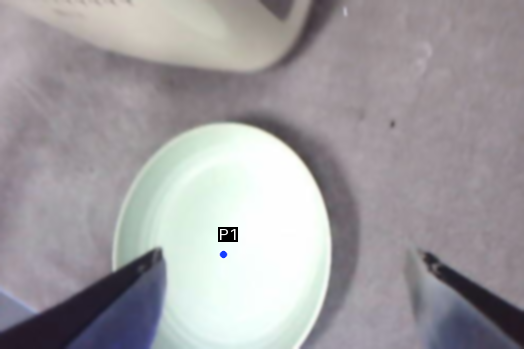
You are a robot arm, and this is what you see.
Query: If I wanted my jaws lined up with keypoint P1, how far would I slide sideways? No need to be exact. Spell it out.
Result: left by fifty-two millimetres
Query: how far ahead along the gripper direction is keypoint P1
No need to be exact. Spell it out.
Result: two hundred seventeen millimetres
